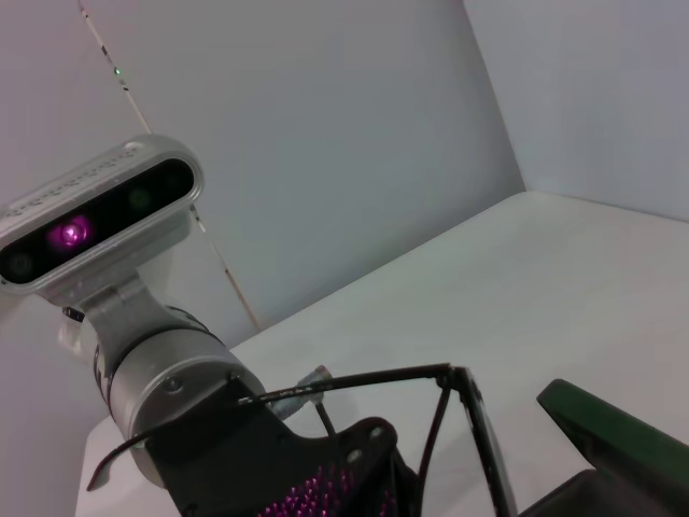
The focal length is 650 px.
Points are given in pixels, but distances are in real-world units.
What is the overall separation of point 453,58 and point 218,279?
0.386 meters

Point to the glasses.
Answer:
(366, 379)

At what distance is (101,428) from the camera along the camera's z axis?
759 millimetres

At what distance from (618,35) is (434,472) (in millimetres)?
387

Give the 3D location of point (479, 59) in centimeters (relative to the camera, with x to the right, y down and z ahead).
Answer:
(15.6, -24.6, 80.3)

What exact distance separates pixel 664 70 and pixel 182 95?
458 mm

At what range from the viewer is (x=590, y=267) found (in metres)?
0.616

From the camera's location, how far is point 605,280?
58.3 centimetres

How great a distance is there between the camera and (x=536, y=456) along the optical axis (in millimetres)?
430

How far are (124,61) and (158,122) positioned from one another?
6.6cm

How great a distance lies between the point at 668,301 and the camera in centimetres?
51.6

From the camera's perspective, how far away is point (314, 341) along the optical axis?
71.4 centimetres

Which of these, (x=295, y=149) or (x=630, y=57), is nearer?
(x=630, y=57)

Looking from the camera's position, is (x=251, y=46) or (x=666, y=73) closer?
(x=666, y=73)

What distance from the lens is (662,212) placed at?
630 millimetres

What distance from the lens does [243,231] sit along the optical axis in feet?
2.479

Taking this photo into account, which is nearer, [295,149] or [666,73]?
[666,73]

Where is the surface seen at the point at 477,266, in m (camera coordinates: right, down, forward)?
(0.139, 0.007, 0.721)
